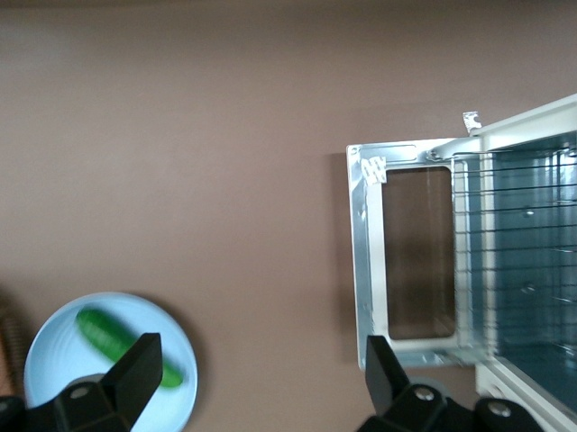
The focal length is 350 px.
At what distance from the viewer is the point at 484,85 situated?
1.541ft

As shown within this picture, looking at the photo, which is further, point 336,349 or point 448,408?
point 336,349

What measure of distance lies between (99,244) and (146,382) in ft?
1.359

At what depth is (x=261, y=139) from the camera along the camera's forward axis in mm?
473

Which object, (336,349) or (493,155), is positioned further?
(336,349)

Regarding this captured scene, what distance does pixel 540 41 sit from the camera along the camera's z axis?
1.533ft

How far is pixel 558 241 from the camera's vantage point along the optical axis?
1.348 ft

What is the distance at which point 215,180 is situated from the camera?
475mm

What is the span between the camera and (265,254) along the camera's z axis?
480 millimetres

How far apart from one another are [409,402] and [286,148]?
410 millimetres

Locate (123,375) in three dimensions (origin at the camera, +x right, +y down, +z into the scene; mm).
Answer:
(-53, 50, 107)

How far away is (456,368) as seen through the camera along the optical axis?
0.490 metres

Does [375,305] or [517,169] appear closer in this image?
[517,169]

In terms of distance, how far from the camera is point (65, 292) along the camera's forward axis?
1.578 ft

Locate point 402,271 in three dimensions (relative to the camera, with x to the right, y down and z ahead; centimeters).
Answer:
(15.3, 7.7, 48.4)

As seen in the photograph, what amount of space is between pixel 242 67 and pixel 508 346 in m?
0.494

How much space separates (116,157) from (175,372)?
30.3cm
